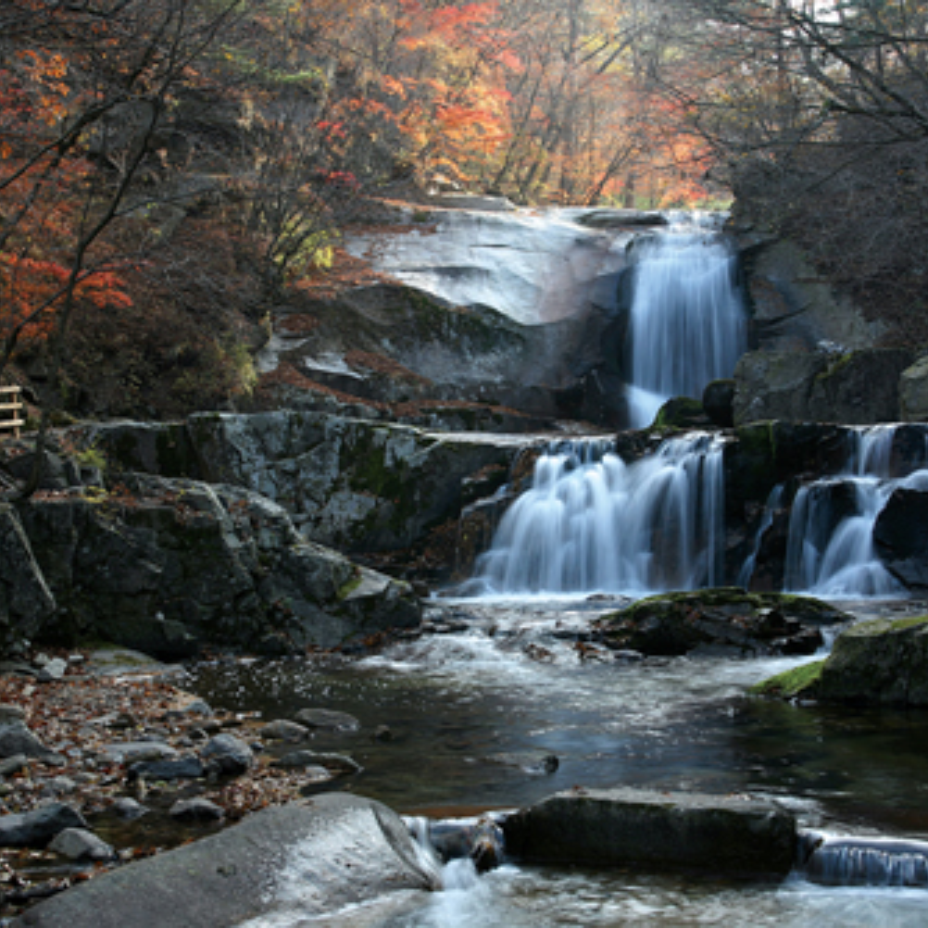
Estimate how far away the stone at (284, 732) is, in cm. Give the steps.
Edge pixels: (258, 729), (308, 737)
True span ≈ 35.9 cm
Apparent span = √((308 − 258)² + (737 − 729)²) = 51 px
Focal length ≈ 930 px
Depth = focal length × true span / apparent span = 930 × 35.9 / 51 = 654.6 cm
